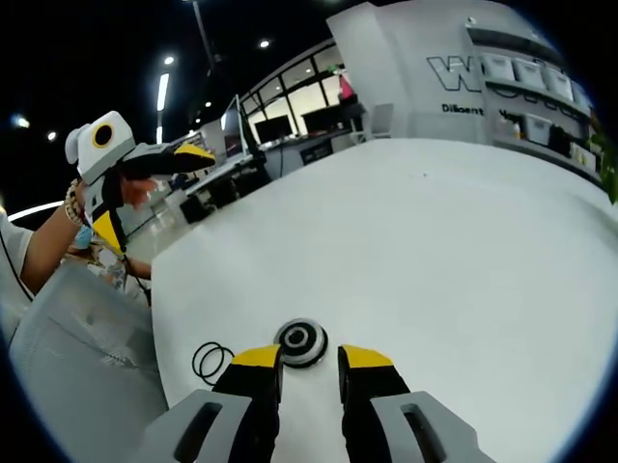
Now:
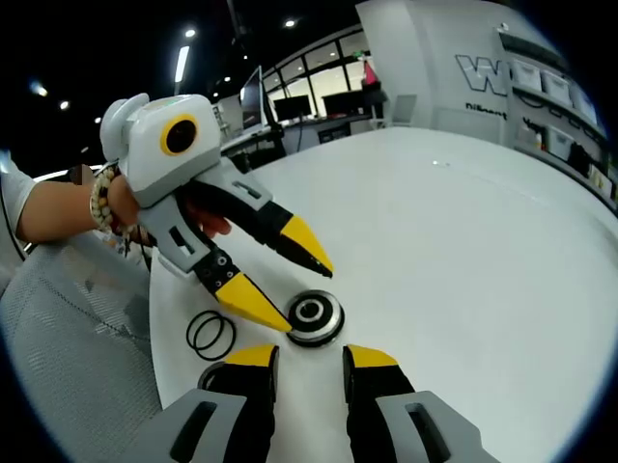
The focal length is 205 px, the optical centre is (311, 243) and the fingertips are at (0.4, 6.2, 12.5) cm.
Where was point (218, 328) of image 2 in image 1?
[220, 357]
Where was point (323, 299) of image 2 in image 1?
[308, 326]
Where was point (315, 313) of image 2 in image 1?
[301, 339]
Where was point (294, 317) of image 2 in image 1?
[283, 344]
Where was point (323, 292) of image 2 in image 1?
[308, 320]
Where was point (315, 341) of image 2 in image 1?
[303, 363]
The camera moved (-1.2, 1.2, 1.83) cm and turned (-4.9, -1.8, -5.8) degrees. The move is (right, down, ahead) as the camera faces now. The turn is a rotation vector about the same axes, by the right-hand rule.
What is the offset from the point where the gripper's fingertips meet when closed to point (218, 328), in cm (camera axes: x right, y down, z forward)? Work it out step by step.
Match in image 1: (220, 357)
Lens distortion: too large to triangulate
Depth ≈ 15.7 cm
Right of the camera ≈ -8.2 cm
Down from the camera ≈ 7.5 cm
From the fingertips = (right, down, depth) - fingertips = (-8.2, 7.5, 15.7) - (0.4, 6.2, 12.5) = (-8.6, 1.3, 3.2) cm
Would closing now pinch that exact spot? no
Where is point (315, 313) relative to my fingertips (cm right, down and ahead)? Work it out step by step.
Match in image 1: (301, 339)
Lens distortion: small
Without the rotation = (301, 339) rotated by (4.9, 1.8, 5.8) degrees = (299, 317)
Parallax in x = 299 - 315 = -16 px
Pixels from centre = 299 - 311 = -12 px
Depth = (focal length × move right - pixels from centre × move ahead) / parallax = (205 × (-1.2) - (-12) × 1.83) / (-16) = (-246 - (-21.96)) / (-16) = -224.04 / (-16) = 14.0 cm
Right of the camera ≈ 0.3 cm
Down from the camera ≈ 5.0 cm
From the fingertips = (right, down, depth) - fingertips = (0.3, 5.0, 14.0) - (0.4, 6.2, 12.5) = (-0.1, -1.2, 1.5) cm
Would closing now pinch that exact spot? maybe
